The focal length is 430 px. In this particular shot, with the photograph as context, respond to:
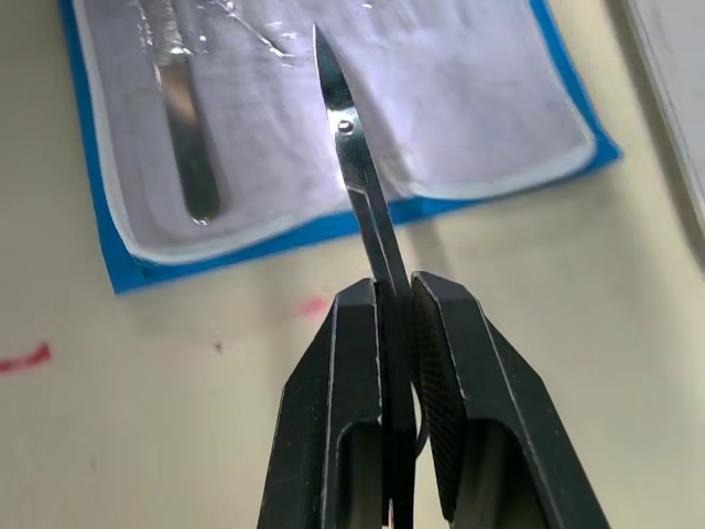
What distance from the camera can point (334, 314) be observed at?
7.7cm

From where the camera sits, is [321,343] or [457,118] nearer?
[321,343]

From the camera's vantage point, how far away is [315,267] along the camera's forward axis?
14.9 cm

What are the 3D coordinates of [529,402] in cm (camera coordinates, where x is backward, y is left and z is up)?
(-6.1, -2.5, -2.0)

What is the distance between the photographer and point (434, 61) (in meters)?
0.170

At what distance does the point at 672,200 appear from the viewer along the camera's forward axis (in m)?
0.184

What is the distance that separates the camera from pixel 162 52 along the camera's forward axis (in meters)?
0.153

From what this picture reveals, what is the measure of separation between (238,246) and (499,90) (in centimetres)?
12.0

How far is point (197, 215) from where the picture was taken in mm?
145

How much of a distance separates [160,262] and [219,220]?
0.077ft

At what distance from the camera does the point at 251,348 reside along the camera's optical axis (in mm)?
143

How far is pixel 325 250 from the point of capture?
0.151m

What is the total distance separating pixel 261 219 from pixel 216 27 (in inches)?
3.00

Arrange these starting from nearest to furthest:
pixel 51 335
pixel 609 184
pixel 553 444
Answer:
pixel 553 444 → pixel 51 335 → pixel 609 184

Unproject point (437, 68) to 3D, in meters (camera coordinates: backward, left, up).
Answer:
(-0.169, -0.033, 0.076)

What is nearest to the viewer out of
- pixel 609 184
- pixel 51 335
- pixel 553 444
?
pixel 553 444

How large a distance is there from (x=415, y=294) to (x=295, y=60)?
0.366 ft

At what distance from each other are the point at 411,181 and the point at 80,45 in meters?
0.127

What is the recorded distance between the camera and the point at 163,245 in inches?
5.57

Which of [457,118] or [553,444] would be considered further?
[457,118]

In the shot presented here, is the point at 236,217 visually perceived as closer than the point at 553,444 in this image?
No

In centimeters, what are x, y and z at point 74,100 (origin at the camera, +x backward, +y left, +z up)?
(-14.7, 9.7, 5.6)
